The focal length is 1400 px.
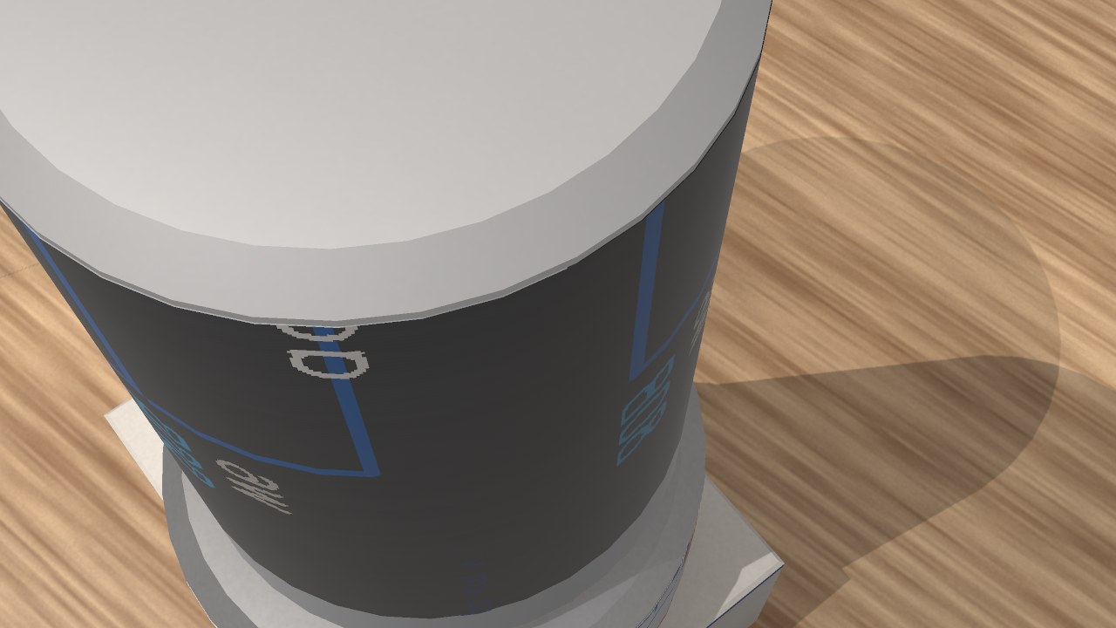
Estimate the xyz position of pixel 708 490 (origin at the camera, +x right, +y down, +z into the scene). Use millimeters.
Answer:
(27, 31, 249)

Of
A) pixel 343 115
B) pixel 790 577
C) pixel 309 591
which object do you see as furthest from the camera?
pixel 790 577

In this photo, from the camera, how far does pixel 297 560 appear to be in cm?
17.1

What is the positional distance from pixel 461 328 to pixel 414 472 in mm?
30

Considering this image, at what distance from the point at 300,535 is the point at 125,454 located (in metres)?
0.164

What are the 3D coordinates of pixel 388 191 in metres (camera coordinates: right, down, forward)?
(-0.013, -0.009, 0.107)

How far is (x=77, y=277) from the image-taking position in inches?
4.50

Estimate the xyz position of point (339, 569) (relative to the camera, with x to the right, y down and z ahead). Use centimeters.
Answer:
(-2.6, 3.1, 16.9)

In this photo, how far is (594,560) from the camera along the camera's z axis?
189 millimetres

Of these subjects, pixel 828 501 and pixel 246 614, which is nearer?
pixel 246 614

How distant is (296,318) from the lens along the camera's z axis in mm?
106

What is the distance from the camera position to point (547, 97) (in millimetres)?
111

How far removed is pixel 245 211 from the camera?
0.106m

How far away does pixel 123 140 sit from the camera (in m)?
0.109

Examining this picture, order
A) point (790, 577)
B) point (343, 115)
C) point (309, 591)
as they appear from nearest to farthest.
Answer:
point (343, 115) → point (309, 591) → point (790, 577)

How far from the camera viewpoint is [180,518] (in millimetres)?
211

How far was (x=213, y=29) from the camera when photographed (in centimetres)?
11.4

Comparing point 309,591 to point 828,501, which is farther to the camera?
point 828,501

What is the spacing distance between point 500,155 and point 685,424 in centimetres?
11.6

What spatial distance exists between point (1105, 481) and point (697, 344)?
6.98 inches

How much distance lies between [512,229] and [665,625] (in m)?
0.146

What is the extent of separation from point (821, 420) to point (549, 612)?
0.425 ft

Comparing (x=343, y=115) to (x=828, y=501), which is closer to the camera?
(x=343, y=115)
